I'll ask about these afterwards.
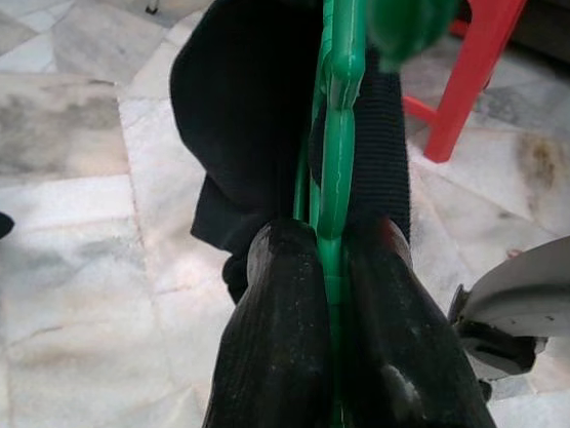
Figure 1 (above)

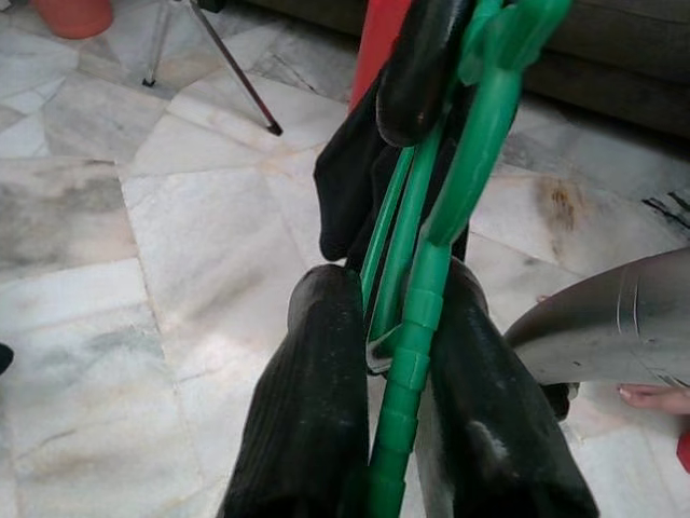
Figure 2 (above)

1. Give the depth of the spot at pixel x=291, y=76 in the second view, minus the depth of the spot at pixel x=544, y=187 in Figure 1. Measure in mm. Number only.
272
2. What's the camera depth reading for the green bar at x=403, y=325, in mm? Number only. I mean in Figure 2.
69
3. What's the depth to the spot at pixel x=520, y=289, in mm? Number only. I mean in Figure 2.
941
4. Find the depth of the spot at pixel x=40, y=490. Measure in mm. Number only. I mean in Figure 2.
706
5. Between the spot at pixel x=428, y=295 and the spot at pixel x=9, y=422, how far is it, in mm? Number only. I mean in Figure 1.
894
